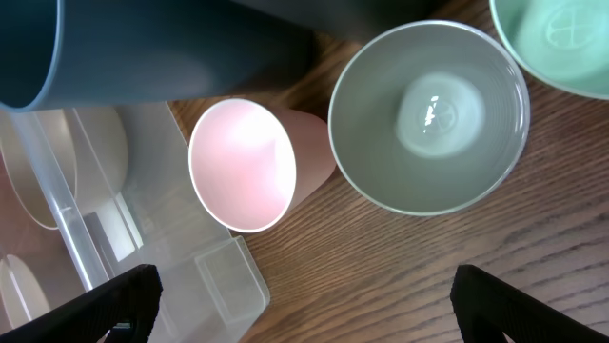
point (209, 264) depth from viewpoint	32.2 centimeters
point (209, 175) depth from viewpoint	19.3 centimeters
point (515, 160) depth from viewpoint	10.5 centimeters
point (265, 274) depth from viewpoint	28.7 centimeters
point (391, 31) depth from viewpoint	12.0 centimeters
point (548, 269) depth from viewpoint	17.9 centimeters
